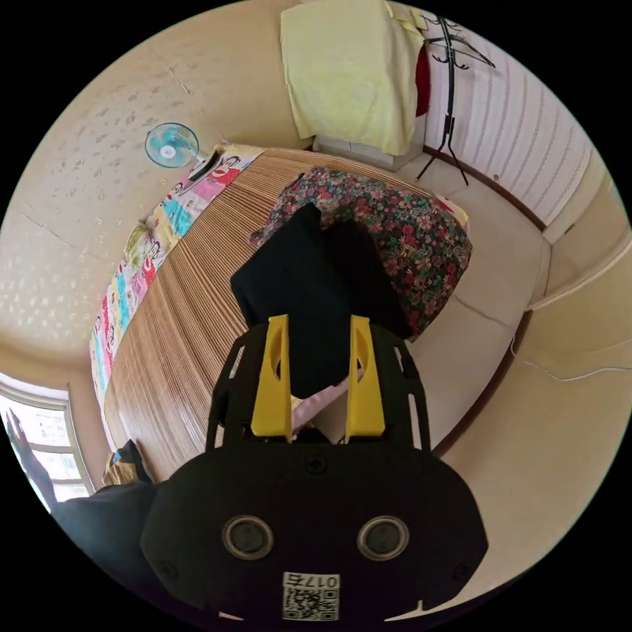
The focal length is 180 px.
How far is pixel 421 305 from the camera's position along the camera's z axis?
11.92 inches

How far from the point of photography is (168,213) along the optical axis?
734mm

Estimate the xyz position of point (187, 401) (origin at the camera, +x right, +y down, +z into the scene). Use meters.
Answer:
(-0.379, 0.227, 0.435)

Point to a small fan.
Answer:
(172,147)

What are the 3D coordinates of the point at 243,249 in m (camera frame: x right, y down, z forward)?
(-0.208, -0.210, 0.480)

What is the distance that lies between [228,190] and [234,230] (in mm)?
277

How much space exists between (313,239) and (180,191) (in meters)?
1.14

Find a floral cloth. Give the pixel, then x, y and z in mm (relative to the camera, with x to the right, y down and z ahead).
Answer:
[401,230], at (160, -176, 302)

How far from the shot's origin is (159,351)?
517 millimetres

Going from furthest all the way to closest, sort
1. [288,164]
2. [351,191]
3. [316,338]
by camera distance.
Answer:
[288,164]
[351,191]
[316,338]

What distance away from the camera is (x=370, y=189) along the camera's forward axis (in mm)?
330

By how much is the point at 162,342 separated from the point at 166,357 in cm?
6.5

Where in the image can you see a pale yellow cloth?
(349, 73)

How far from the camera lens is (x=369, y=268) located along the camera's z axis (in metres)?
0.28

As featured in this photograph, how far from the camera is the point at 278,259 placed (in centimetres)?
28.8

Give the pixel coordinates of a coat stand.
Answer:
[451, 79]

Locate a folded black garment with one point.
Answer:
(310, 284)

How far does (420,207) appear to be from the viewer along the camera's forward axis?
29.0cm

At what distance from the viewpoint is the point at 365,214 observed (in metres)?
0.33

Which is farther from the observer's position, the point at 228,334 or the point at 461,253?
the point at 228,334

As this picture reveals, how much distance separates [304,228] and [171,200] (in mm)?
1150

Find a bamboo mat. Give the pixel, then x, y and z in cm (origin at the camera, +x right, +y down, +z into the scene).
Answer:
(184, 296), at (-44.2, -9.0, 52.2)

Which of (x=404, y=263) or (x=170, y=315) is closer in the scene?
(x=404, y=263)
